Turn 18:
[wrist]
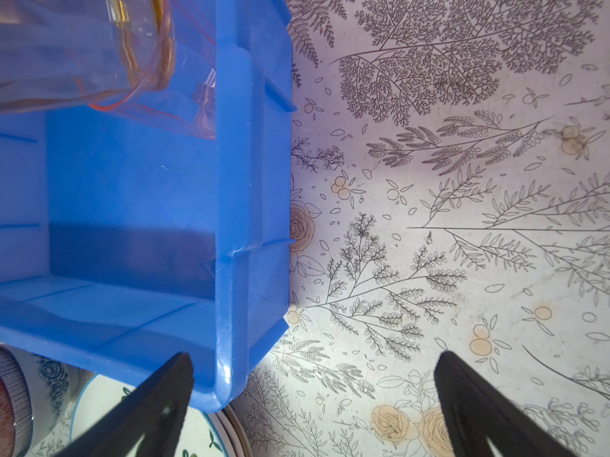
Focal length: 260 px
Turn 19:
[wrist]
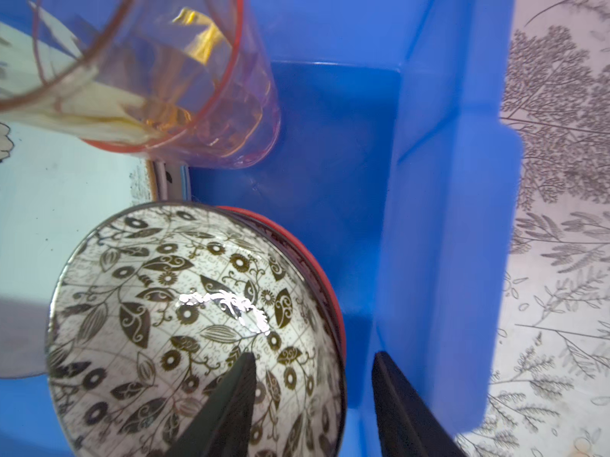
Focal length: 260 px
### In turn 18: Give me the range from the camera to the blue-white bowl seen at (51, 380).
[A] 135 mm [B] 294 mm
B

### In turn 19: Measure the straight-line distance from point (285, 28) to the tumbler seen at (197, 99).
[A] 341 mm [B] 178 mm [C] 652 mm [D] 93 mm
D

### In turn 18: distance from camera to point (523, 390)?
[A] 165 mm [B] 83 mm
A

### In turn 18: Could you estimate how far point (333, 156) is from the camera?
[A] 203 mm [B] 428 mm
A

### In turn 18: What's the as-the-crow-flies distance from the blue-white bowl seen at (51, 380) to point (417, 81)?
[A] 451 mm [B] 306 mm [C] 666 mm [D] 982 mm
A

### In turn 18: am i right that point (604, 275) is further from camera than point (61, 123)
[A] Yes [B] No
B

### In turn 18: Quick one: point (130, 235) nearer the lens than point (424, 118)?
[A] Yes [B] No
B

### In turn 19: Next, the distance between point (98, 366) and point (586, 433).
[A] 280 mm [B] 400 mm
A

